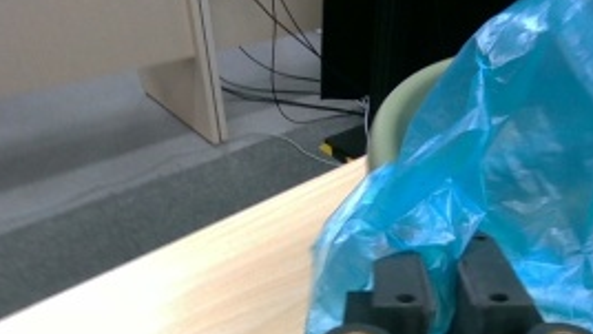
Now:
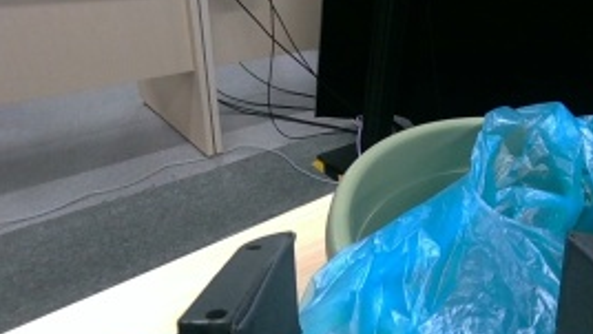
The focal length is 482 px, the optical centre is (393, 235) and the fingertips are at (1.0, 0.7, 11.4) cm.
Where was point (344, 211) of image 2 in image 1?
[390, 128]
